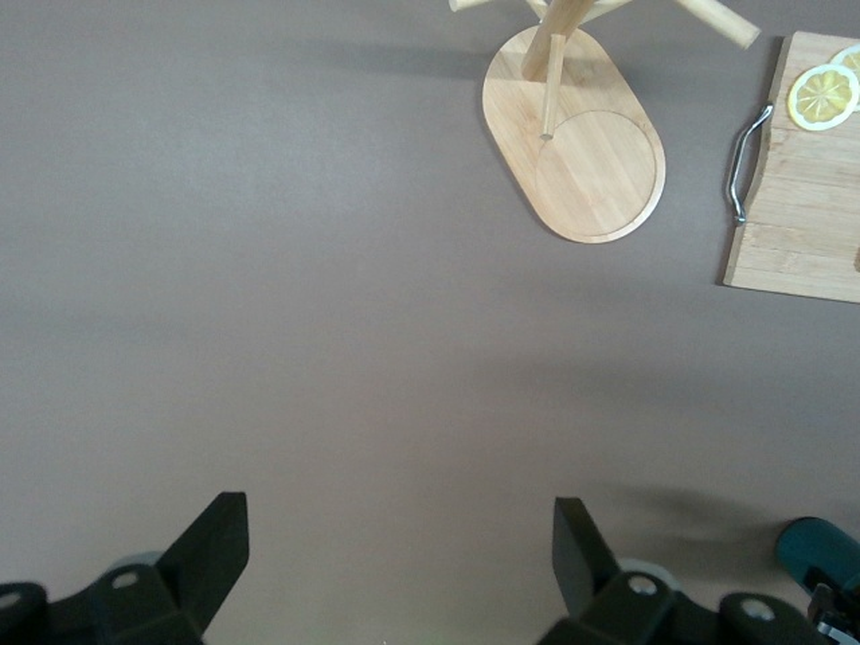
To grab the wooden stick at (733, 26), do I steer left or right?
Right.
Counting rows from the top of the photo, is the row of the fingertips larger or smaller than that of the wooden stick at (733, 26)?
Larger.
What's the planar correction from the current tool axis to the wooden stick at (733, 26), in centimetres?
Right by 15.2 centimetres and up by 19.8 centimetres.
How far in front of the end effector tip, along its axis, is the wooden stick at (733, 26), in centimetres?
9.9 centimetres.
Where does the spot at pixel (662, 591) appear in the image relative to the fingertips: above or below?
Below.
